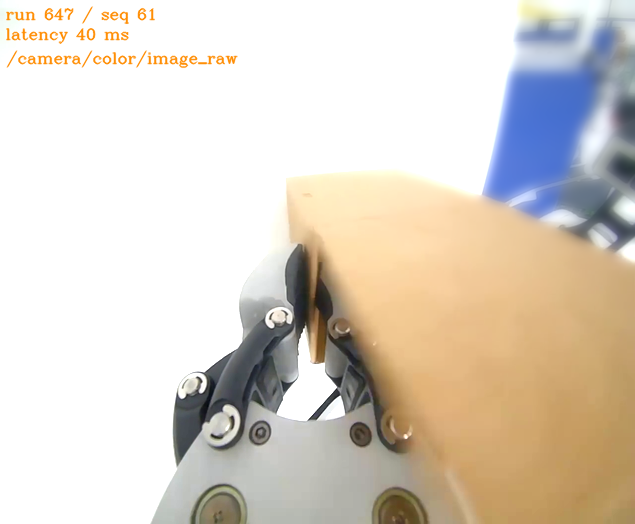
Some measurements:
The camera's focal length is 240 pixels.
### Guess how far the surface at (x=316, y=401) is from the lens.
36.2 cm

